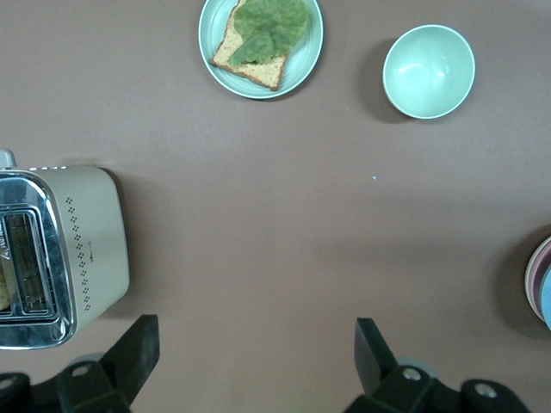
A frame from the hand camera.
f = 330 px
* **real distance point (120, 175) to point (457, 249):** 61.7 centimeters
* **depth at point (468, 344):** 61.5 centimeters
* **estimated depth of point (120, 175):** 59.5 centimeters
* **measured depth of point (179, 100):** 57.1 centimeters
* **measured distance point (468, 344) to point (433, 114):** 42.6 centimeters
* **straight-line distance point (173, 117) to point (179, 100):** 3.1 centimeters
